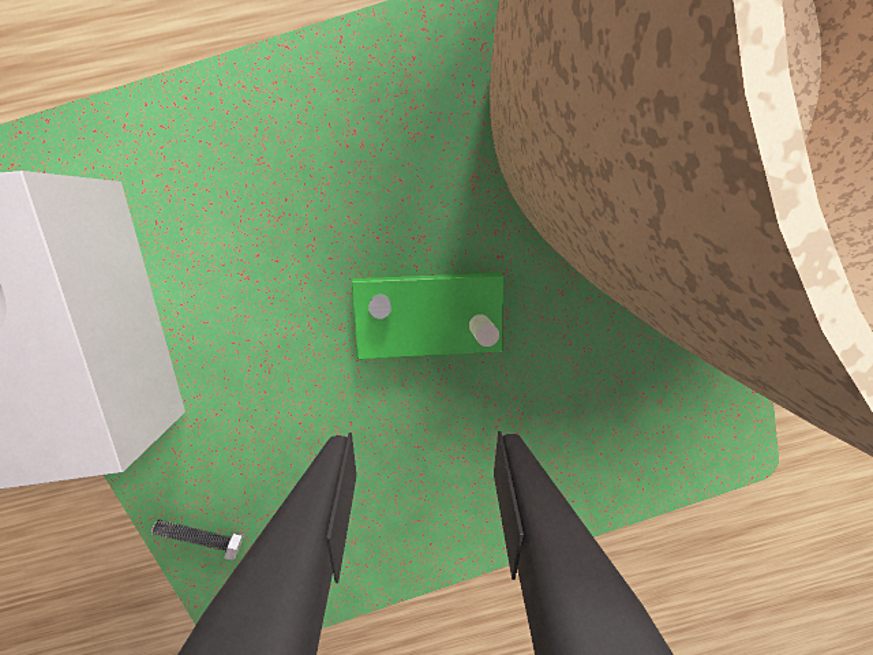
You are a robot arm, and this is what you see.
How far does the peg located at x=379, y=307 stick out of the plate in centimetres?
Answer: 0.7 centimeters
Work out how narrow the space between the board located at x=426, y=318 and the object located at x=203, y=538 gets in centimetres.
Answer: 12.3 centimeters
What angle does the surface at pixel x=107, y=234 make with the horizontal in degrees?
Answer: 90°
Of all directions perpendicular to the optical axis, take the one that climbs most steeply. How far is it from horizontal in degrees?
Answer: 16°
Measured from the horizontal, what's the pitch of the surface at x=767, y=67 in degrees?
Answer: 0°
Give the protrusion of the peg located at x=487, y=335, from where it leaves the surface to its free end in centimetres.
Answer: 2.0 centimeters
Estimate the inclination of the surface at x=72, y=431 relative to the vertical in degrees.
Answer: 90°
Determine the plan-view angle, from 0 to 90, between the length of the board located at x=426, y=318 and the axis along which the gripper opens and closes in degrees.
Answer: 2°
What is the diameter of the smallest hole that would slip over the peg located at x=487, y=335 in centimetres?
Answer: 1.1 centimeters
